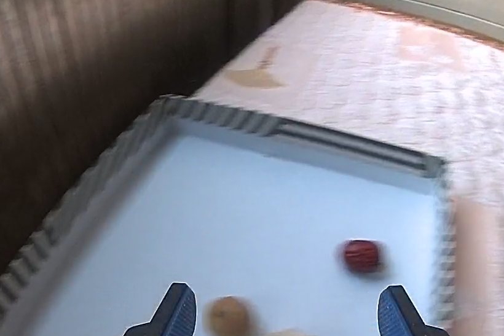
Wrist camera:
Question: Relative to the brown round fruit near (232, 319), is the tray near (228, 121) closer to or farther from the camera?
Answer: farther

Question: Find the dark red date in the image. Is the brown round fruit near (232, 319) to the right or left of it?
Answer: left

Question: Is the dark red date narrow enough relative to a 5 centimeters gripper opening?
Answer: yep

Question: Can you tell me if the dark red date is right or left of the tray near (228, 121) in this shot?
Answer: right

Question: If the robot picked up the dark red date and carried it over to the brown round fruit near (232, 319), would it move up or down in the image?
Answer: down

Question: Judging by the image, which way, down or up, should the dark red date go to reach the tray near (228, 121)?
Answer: up

